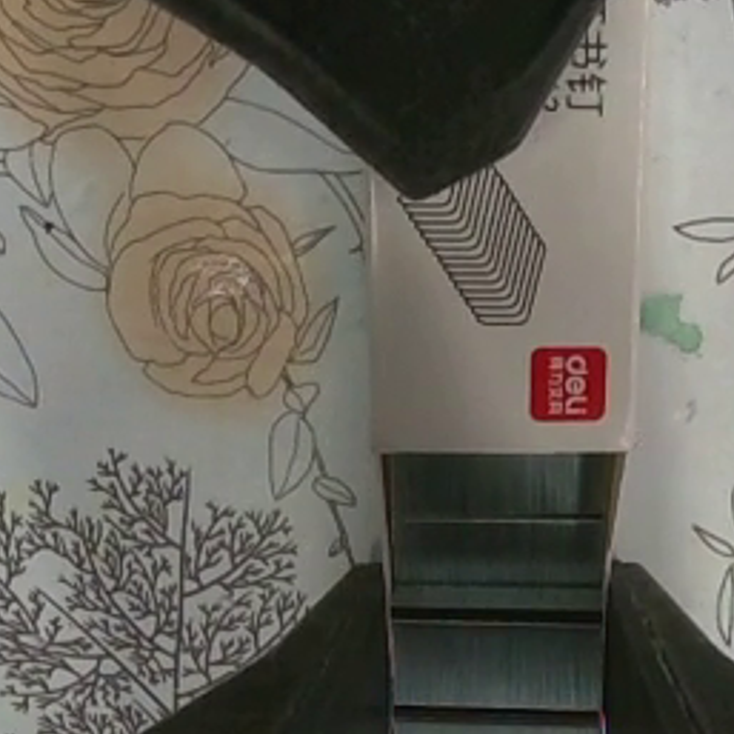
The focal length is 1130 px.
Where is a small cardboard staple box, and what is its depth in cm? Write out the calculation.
Position in the image: (504, 272)
Opposite edges: (373, 375), (633, 385)
Span in the image = sqrt((633 - 373)^2 + (385 - 375)^2) = 260 px
True span ≈ 3.0 cm
Depth = focal length * true span / span in the image = 1130 * 3.0 / 260 = 13.0 cm
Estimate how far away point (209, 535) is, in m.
0.15
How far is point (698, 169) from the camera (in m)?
0.14
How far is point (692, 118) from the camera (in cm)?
13.5
